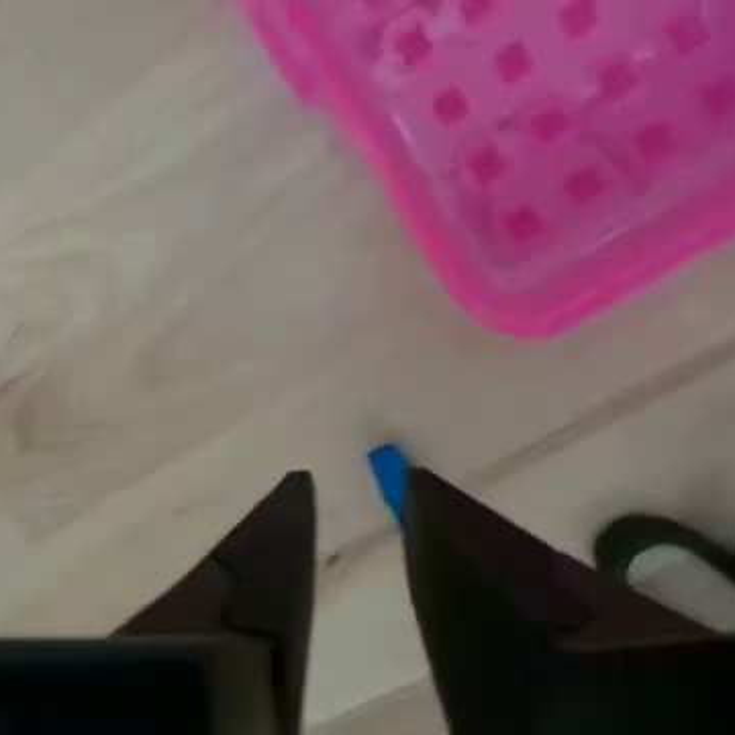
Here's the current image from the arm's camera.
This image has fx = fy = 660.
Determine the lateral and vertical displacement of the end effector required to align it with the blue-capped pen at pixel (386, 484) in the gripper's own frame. 17 mm right, then 39 mm down.
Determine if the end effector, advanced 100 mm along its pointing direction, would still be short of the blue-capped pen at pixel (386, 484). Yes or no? No.
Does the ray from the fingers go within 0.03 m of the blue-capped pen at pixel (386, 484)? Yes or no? No.
